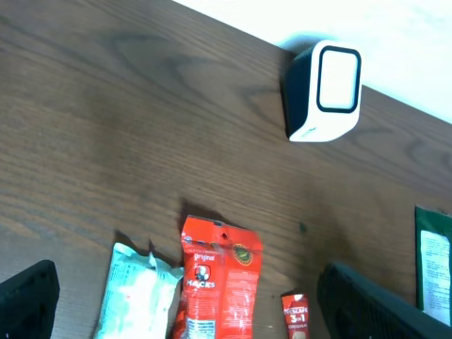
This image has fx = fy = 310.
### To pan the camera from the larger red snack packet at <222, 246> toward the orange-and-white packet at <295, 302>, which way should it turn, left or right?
right

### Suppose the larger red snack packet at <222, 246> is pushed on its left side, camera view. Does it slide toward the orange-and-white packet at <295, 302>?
yes

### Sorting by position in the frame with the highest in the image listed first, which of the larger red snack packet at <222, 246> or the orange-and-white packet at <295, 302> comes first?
the larger red snack packet

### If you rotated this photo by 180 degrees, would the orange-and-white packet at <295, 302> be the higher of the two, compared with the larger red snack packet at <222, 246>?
yes

